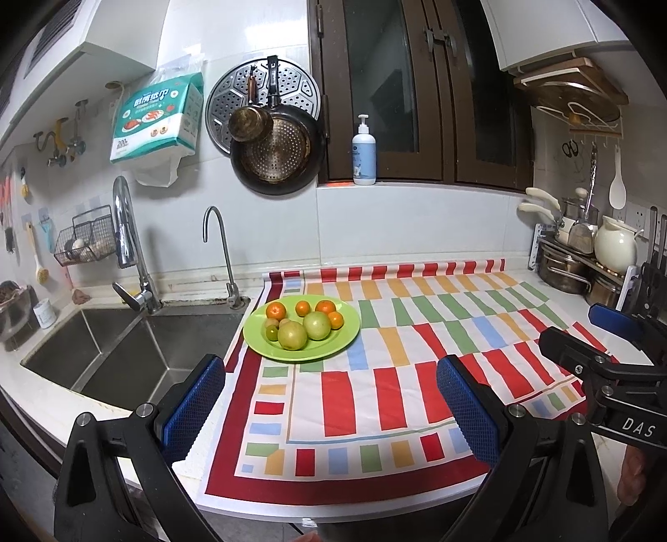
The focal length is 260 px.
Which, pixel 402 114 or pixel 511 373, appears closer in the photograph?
pixel 511 373

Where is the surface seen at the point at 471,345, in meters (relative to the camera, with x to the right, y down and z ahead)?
(0.255, 0.111, 0.403)

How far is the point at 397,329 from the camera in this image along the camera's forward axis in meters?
0.470

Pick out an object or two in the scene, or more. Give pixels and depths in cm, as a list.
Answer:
- striped cloth [417,334]: 44.9 cm
- green plate [338,346]: 40.3 cm
- sink [125,355]: 48.0 cm

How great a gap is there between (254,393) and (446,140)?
2.572 feet

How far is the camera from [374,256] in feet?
2.236

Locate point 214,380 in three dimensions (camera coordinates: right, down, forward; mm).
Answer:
(-49, 41, 95)

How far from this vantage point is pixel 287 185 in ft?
1.866

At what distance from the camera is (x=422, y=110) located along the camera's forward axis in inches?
22.56

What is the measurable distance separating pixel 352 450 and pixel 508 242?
30.23 inches

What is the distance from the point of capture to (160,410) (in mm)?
65

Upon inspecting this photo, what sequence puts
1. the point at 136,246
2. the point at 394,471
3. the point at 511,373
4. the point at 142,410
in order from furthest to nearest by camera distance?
the point at 136,246, the point at 511,373, the point at 394,471, the point at 142,410

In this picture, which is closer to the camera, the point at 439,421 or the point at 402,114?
the point at 439,421

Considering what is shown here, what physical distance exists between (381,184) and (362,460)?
607 mm

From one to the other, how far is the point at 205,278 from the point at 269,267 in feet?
0.639

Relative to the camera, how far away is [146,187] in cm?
55.7

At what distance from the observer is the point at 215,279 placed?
0.671 meters

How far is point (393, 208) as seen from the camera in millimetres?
629
